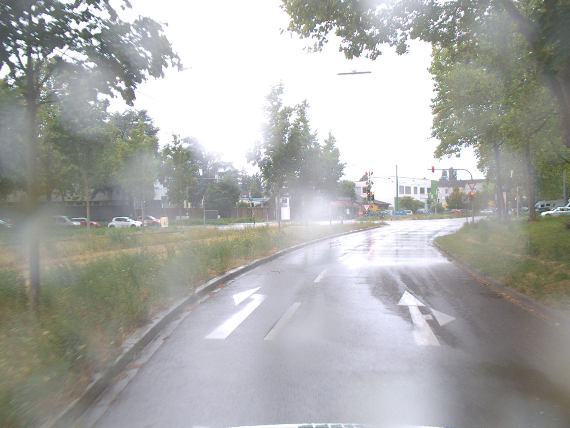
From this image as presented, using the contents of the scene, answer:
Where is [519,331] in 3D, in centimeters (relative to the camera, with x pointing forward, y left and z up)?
(769, -319, -153)

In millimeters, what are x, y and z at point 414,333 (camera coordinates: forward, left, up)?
(7527, -1713, -1499)

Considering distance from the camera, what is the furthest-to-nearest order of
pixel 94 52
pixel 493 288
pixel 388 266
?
pixel 388 266
pixel 493 288
pixel 94 52

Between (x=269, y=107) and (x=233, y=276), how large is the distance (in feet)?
45.1

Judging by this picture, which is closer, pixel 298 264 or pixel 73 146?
pixel 298 264

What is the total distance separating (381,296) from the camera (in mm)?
10904

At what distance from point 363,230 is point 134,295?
130ft

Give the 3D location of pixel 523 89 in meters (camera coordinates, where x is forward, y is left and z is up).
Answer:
(24.73, -10.44, 5.21)

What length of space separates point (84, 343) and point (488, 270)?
35.8ft

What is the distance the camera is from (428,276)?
45.6 feet

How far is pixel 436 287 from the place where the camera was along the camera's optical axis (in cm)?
1202

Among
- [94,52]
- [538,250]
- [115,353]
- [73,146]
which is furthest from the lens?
[73,146]

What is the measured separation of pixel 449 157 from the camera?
151 ft

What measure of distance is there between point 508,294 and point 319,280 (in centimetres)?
423

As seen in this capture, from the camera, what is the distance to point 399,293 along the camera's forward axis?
11497 millimetres

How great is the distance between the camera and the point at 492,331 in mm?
7812

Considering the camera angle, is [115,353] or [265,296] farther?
[265,296]

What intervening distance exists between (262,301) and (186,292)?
52.4 inches

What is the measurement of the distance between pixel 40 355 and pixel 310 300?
576cm

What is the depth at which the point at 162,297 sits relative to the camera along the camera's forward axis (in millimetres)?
8721

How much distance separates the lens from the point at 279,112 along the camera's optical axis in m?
26.4

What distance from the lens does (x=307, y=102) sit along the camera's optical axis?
109 feet

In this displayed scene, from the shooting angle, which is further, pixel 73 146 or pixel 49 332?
pixel 73 146
